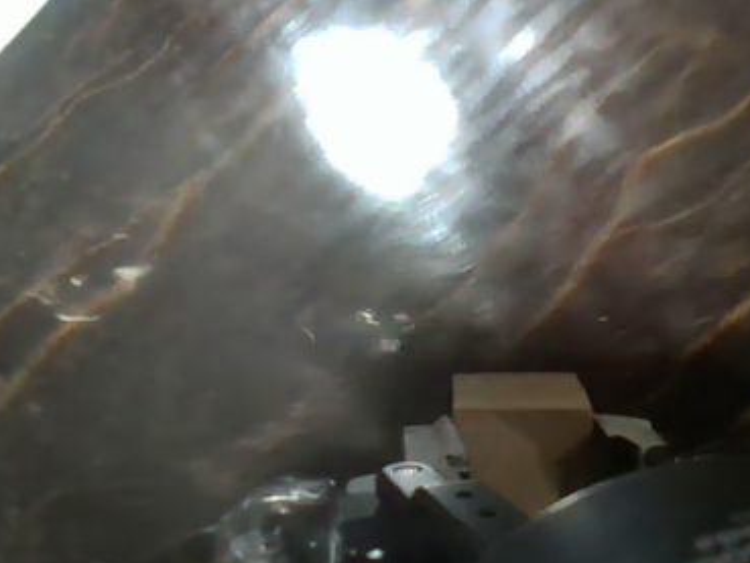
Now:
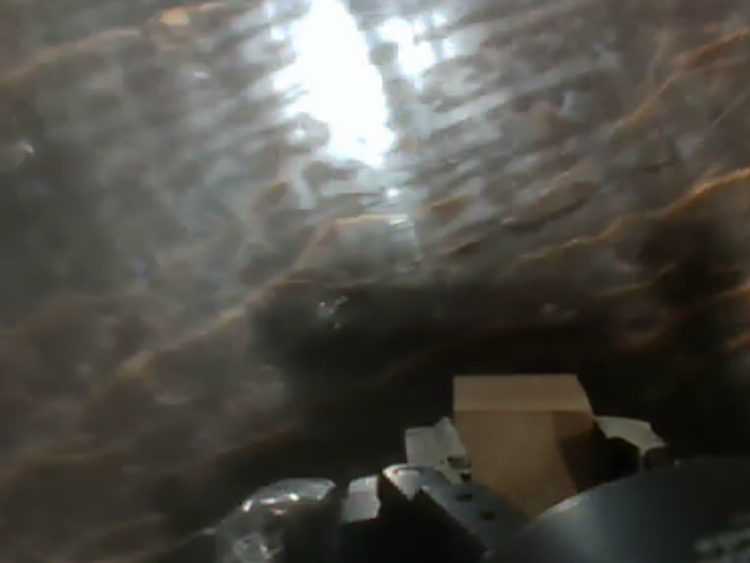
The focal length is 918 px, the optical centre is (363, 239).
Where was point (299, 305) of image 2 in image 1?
[637, 255]
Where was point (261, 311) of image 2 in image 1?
[599, 275]
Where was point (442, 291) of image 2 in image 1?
out of view
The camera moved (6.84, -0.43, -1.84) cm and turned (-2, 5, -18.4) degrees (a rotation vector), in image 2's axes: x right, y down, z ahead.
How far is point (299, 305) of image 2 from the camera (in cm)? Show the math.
In image 1: (637, 255)
Lens distortion: small
With the camera's turn undone = (637, 255) rotated by (2, -5, 18.4) degrees = (539, 295)
Disparity in x = 539 - 299 = 240 px
Pixels from centre = 539 - 363 = 176 px
Depth = (focal length * move right - pixels from centre * move ahead) / disparity = (918 * 6.84 - 176 * (-1.84)) / 240 = (6279.12 - (-323.84)) / 240 = 6602.96 / 240 = 27.5 cm
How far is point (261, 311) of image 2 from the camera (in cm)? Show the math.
In image 1: (599, 275)
Lens distortion: small
With the camera's turn undone = (599, 275) rotated by (2, -5, 18.4) degrees = (498, 302)
Disparity in x = 498 - 261 = 237 px
Pixels from centre = 498 - 363 = 135 px
Depth = (focal length * move right - pixels from centre * move ahead) / disparity = (918 * 6.84 - 135 * (-1.84)) / 237 = (6279.12 - (-248.4)) / 237 = 6527.52 / 237 = 27.5 cm
